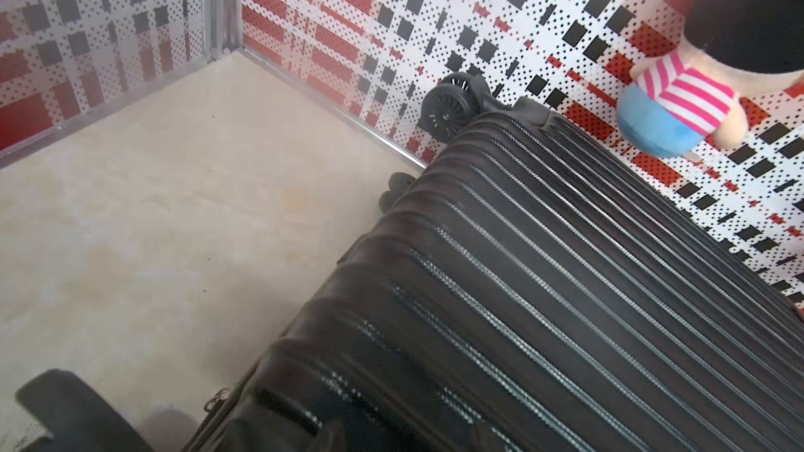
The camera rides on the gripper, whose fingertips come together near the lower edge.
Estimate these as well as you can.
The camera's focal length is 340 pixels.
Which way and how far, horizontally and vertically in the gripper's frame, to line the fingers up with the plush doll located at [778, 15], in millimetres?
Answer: 291 mm to the right, 117 mm up
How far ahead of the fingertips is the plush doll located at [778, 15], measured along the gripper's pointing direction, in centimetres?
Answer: 24.7 cm
